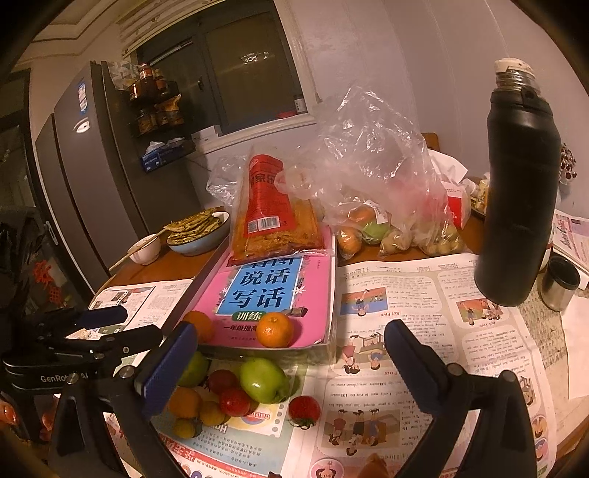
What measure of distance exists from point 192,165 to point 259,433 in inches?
60.68

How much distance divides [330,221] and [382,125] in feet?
0.613

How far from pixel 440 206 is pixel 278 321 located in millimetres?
276

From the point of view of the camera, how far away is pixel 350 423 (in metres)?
0.158

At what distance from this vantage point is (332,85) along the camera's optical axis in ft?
3.299

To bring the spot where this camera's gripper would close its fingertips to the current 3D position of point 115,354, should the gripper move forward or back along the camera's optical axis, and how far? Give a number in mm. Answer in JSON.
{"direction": "back", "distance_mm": 25}

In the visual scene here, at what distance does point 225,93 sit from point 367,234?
1425 mm

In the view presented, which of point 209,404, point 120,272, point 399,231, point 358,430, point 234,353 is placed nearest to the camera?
point 358,430

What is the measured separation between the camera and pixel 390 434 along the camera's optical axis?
13.5 cm

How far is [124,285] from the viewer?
19.20 inches

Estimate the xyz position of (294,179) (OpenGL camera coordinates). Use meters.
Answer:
(0.004, 0.134, -0.377)

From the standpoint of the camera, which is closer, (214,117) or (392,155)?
(392,155)

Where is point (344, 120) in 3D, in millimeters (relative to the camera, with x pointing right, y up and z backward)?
(83, 218, -307)

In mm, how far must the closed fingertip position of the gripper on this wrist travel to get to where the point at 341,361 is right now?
126

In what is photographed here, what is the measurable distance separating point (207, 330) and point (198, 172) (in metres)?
1.385

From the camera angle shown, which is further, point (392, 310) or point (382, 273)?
point (382, 273)

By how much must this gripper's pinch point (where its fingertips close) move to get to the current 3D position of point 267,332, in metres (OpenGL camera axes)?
(-0.027, -0.041, -0.095)

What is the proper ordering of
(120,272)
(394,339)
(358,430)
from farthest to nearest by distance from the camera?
1. (120,272)
2. (358,430)
3. (394,339)

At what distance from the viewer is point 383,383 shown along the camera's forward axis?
0.591 feet

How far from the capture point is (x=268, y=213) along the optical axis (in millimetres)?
390

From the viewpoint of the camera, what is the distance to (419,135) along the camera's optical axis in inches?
9.94

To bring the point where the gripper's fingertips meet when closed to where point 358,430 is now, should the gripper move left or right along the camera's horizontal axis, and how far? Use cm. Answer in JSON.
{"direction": "right", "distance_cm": 5.6}

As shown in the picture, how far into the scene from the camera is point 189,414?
16.8 centimetres

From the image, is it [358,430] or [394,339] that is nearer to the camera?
[394,339]

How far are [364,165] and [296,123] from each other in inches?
43.71

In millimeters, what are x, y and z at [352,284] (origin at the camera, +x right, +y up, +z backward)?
(87, -40, -316)

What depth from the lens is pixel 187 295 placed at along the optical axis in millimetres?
327
